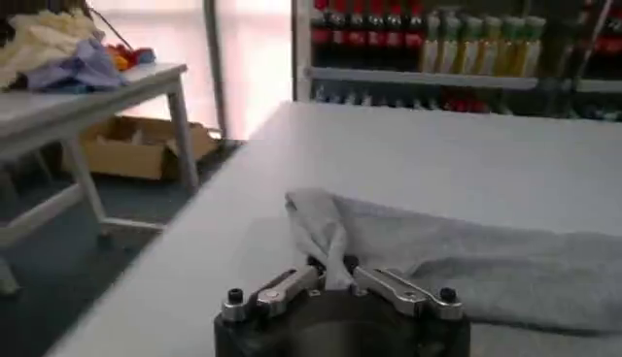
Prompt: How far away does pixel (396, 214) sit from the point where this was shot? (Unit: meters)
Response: 0.279 m

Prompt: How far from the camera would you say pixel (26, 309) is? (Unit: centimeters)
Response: 115.3 cm

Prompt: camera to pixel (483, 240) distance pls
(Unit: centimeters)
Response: 26.7 cm

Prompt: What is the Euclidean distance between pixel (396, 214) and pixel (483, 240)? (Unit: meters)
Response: 0.074 m

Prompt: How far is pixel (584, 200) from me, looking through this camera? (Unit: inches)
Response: 13.3 in

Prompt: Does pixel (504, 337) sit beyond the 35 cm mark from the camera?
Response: no

